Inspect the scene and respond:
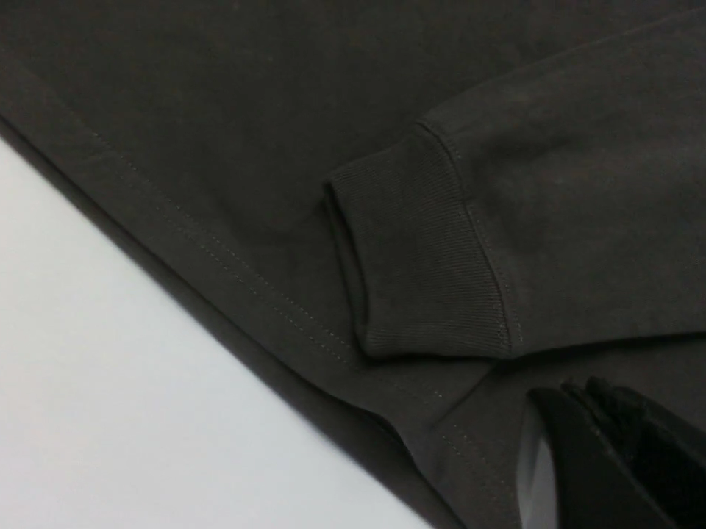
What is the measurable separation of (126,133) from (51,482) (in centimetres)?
15.0

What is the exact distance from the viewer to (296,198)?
0.949 ft

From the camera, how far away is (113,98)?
29.9cm

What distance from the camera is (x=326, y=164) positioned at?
11.58 inches

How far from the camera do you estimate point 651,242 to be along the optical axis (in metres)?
0.287

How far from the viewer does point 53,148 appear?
29.1 cm

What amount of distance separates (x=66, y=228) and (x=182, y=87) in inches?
3.22

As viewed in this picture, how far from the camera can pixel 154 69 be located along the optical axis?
303 mm

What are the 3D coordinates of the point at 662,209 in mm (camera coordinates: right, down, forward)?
(132, -24, 292)

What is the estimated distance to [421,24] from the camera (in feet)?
1.041

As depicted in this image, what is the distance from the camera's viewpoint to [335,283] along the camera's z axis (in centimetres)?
27.9

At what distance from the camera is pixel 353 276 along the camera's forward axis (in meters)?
0.280

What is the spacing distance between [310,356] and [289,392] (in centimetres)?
1.7

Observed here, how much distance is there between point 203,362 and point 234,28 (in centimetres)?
15.6

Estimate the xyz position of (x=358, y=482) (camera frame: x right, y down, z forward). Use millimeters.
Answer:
(2, 86, 261)

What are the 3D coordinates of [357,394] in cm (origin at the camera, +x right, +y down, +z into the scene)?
(0.2, 5.2, 26.4)

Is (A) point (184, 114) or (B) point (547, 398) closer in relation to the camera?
(B) point (547, 398)

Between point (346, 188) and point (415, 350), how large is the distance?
0.249 ft

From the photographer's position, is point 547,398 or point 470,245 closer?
point 547,398
